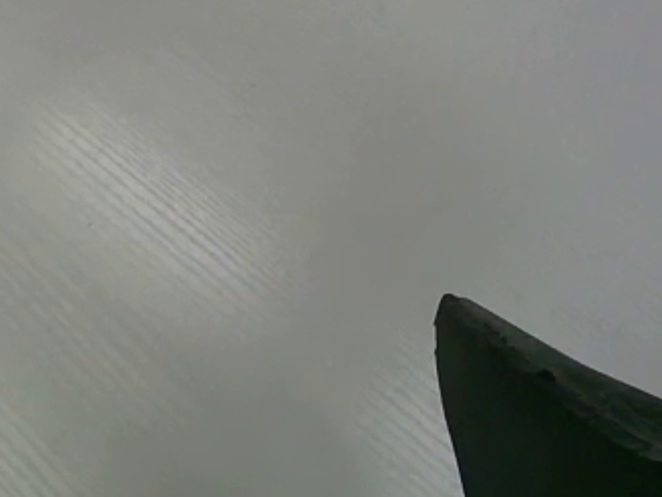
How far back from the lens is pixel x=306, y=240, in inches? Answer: 13.2 in
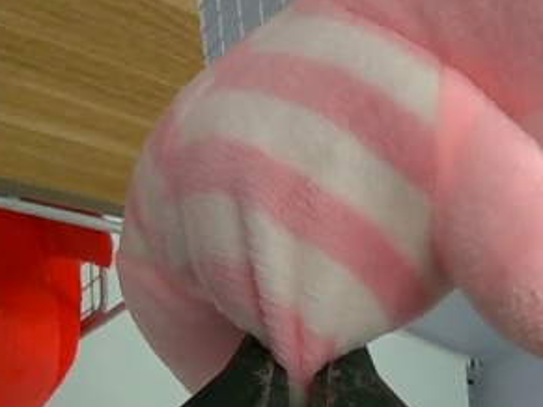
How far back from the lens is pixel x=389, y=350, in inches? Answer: 36.7 in
